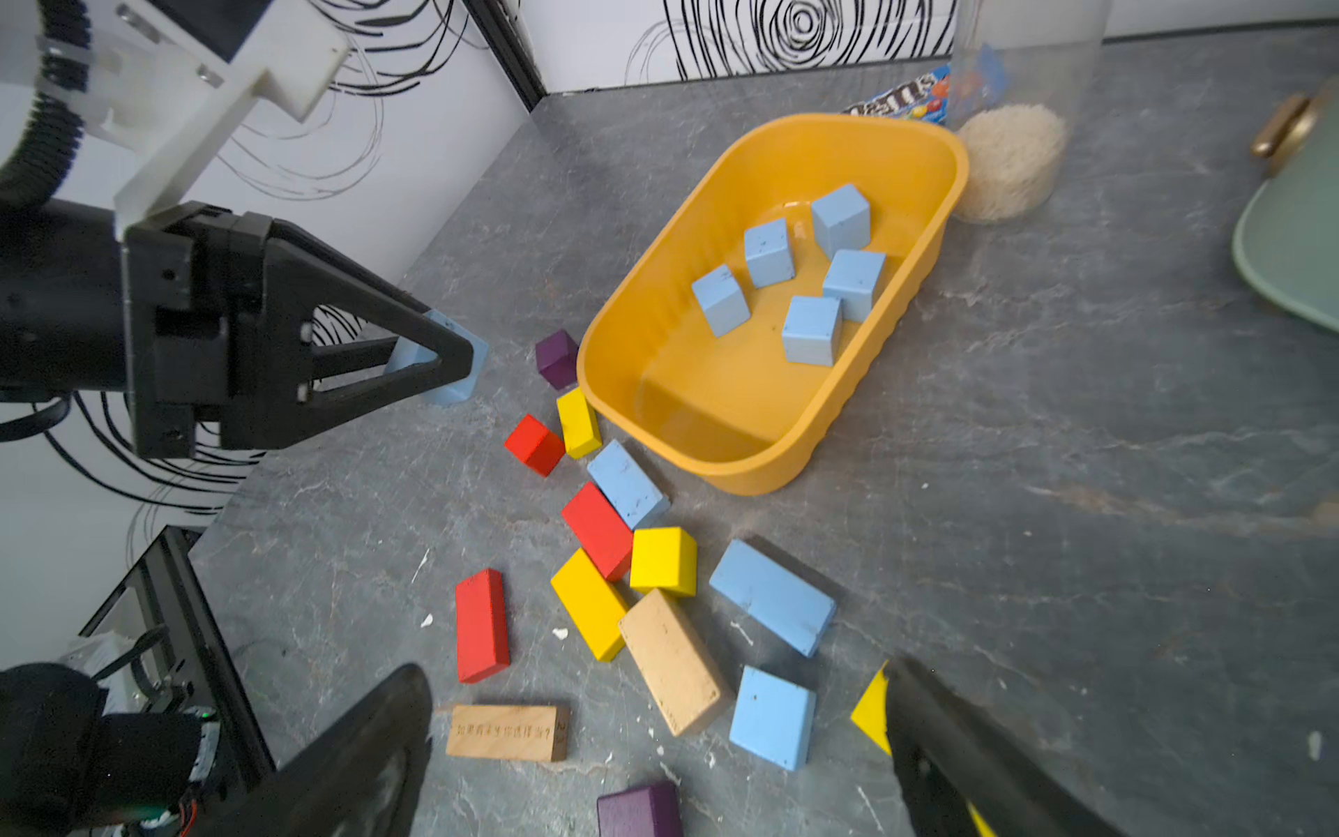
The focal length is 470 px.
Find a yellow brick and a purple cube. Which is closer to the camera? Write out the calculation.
Yellow brick: at (593, 602), depth ≈ 28.1 cm
Purple cube: at (555, 350), depth ≈ 37.8 cm
Depths: 28.1 < 37.8
Answer: yellow brick
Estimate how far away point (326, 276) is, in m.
0.157
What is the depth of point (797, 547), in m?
0.264
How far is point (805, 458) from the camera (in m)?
0.264
